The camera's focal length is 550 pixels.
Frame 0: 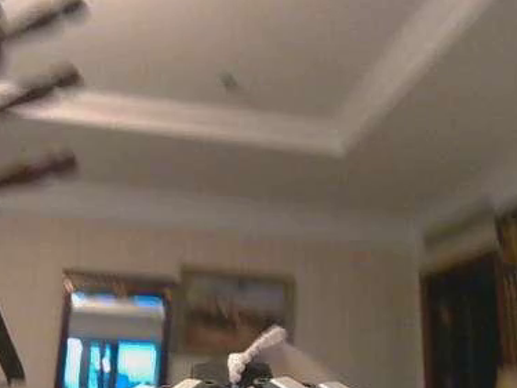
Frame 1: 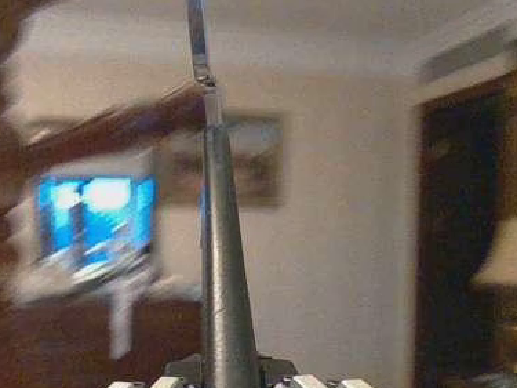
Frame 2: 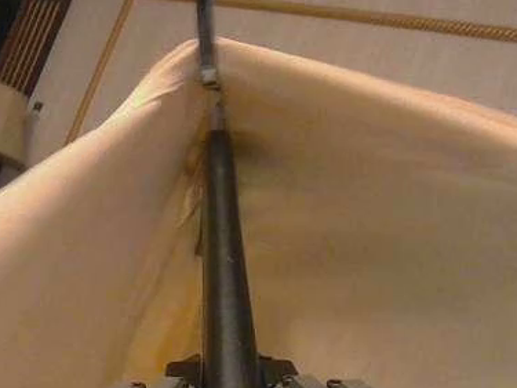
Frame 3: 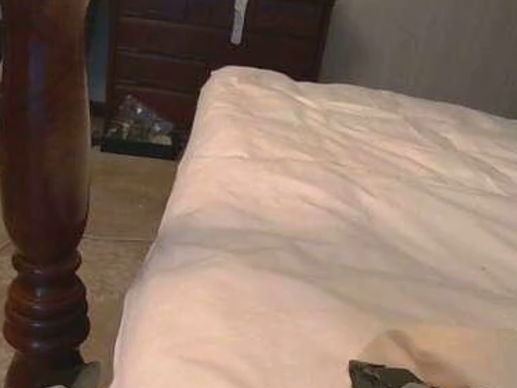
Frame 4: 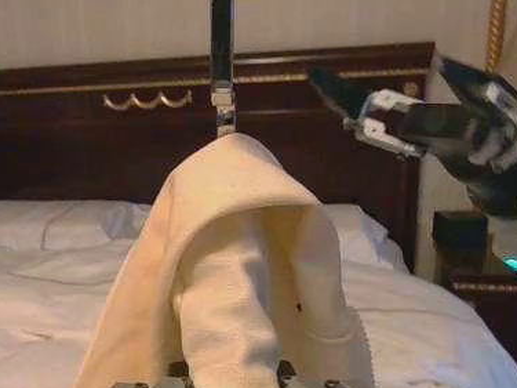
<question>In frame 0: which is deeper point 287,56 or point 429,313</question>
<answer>point 429,313</answer>
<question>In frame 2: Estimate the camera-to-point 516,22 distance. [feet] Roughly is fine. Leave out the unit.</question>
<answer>6</answer>
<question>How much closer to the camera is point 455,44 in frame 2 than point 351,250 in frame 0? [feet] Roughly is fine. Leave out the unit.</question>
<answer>7</answer>
